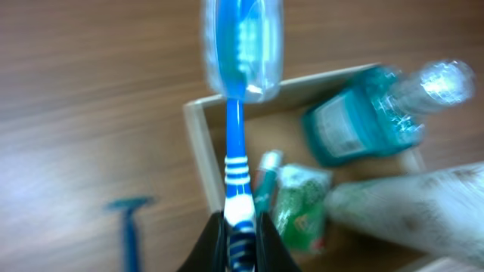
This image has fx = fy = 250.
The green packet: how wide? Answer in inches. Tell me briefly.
The green packet: about 2.2 in.
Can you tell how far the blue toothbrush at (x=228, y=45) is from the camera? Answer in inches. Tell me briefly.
About 3.9 in.
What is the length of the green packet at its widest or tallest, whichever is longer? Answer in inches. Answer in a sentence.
I'd put the green packet at 3.6 in.
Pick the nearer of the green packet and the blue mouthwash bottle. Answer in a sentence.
The closer one is the blue mouthwash bottle.
